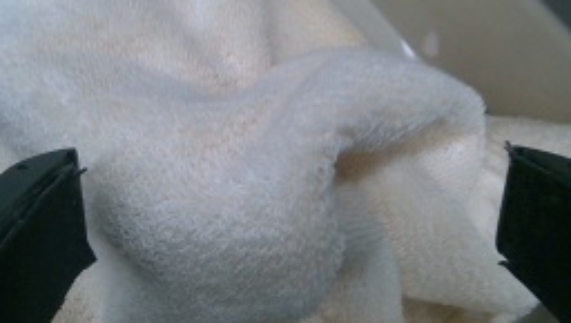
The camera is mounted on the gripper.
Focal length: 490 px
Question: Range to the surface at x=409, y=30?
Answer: approx. 0.218 metres

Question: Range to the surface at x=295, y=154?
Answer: approx. 0.094 metres

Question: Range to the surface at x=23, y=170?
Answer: approx. 0.077 metres

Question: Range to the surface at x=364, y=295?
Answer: approx. 0.136 metres

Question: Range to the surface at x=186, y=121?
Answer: approx. 0.104 metres

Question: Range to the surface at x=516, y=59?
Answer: approx. 0.172 metres

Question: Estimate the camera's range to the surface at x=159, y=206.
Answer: approx. 0.096 metres

